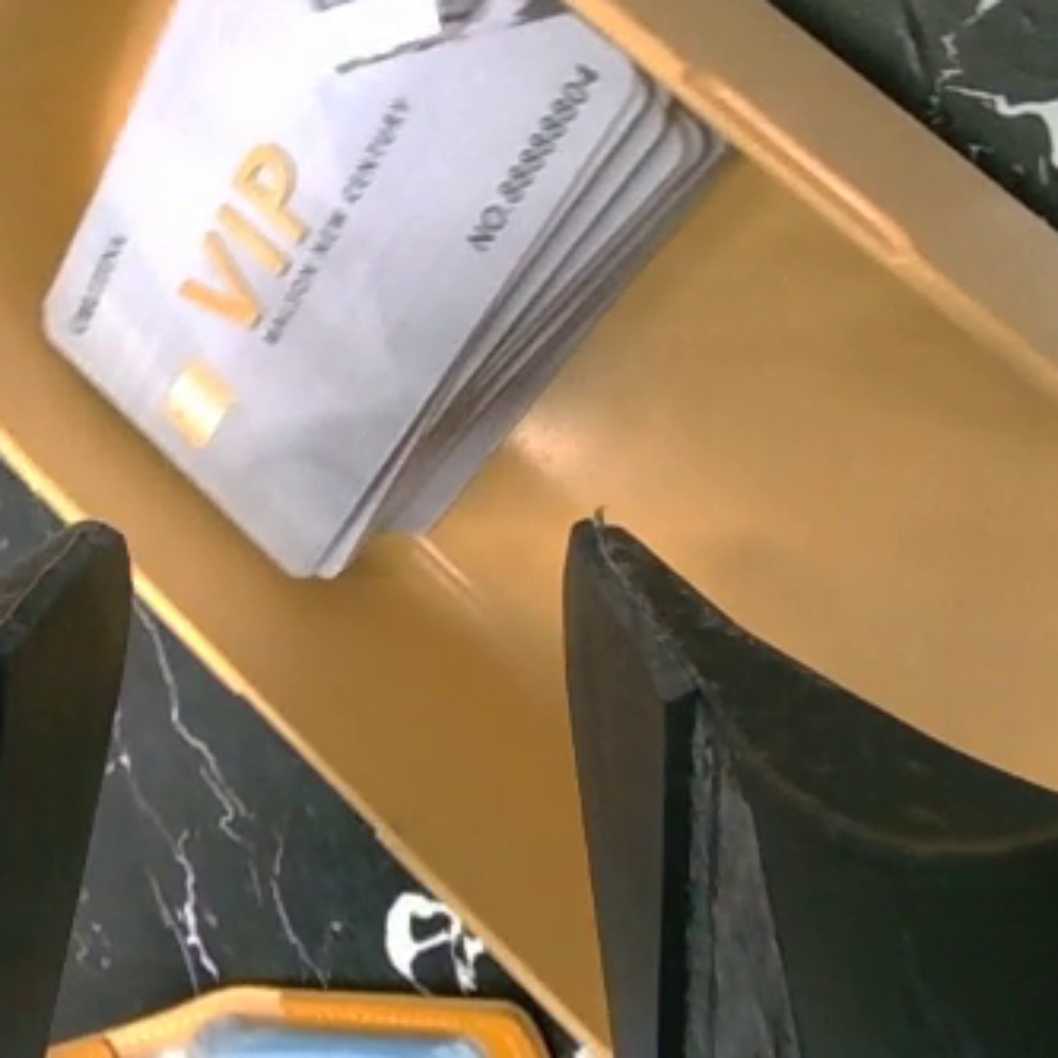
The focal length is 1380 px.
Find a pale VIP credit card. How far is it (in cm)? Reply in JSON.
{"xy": [401, 179], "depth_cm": 15.9}
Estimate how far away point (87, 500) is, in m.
0.186
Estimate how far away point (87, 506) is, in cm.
18.5
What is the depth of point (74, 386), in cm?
19.8
